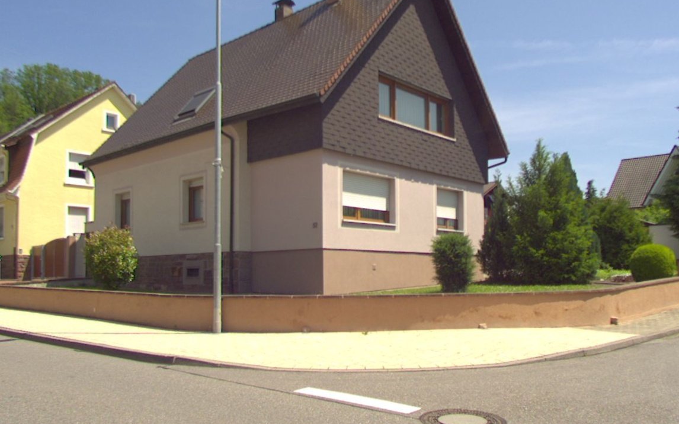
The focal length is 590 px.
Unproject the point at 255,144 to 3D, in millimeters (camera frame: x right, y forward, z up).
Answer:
(-2302, 16283, 1768)

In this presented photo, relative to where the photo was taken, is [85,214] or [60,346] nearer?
[60,346]

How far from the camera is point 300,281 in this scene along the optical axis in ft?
48.8

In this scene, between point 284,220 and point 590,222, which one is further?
point 590,222

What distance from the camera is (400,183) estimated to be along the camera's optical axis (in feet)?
55.3

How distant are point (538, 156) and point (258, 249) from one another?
336 inches

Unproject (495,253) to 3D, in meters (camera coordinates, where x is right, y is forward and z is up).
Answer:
(4.57, 17.23, -1.19)

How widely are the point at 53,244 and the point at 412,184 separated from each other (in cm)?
1714

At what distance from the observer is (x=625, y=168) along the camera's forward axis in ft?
193

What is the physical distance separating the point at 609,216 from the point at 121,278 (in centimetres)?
1869

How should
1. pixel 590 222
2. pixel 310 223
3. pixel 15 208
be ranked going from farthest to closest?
pixel 15 208 > pixel 590 222 > pixel 310 223

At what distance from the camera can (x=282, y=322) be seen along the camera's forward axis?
10582 mm

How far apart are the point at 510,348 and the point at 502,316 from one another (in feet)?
6.49

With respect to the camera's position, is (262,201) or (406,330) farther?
(262,201)

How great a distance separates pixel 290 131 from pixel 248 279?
4.09 meters

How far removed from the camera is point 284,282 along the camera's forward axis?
50.2 feet

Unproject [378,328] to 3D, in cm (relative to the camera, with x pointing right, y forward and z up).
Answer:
(70, 1050, -204)

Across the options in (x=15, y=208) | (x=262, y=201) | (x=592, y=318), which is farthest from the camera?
(x=15, y=208)

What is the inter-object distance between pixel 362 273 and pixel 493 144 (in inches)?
310

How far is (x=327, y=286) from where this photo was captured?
14.4 meters

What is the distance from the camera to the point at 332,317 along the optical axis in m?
10.5

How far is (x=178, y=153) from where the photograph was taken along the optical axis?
1824 centimetres

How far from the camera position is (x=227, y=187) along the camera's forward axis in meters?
16.5
